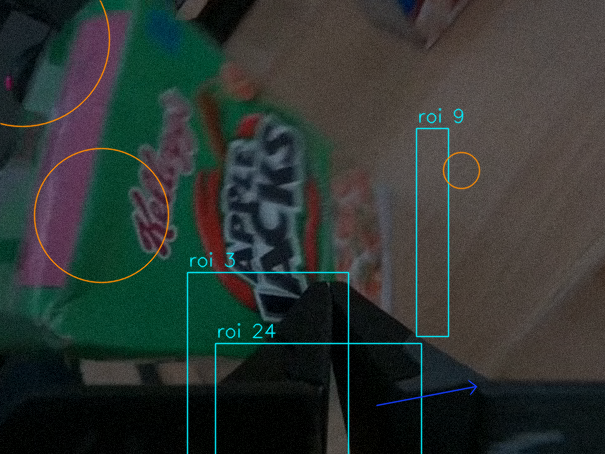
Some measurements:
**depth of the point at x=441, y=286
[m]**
0.148 m.

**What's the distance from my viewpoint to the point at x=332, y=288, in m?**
0.100 m.

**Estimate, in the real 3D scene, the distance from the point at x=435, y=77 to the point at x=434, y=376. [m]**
0.149 m.

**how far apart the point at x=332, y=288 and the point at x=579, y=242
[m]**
0.084 m.

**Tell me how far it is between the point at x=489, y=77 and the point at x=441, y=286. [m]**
0.085 m.

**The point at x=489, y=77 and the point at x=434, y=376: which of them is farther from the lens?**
The point at x=489, y=77.

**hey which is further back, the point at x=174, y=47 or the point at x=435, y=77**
The point at x=435, y=77.

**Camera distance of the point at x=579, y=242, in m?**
0.129 m.

